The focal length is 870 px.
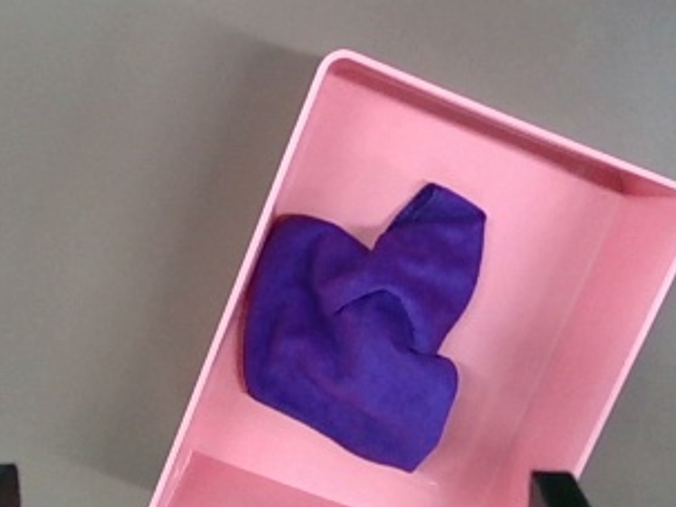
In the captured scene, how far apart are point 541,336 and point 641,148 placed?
0.151 metres

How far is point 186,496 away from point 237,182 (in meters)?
0.214

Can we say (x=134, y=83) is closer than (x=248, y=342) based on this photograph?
Yes

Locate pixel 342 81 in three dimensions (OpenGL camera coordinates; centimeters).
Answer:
(0.3, 11.7, -58.0)

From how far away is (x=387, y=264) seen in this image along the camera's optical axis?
58.4cm

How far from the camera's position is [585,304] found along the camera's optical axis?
61.0cm

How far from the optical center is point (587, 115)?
588 millimetres

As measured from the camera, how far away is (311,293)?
23.76 inches

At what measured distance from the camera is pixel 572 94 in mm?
585

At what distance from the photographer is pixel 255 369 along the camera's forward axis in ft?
2.027

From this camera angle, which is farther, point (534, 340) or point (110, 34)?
point (534, 340)

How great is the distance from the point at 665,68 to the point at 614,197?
3.76 inches

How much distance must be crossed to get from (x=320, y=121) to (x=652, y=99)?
230mm

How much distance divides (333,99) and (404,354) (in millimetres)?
177

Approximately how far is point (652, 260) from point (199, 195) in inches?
11.85

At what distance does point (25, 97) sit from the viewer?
57.8cm

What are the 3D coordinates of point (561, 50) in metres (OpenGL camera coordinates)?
(0.152, 0.138, -0.577)

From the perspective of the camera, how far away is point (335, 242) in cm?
59.7

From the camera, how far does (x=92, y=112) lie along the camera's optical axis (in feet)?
1.908

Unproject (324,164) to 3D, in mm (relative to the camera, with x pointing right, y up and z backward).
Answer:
(-9, 62, -594)
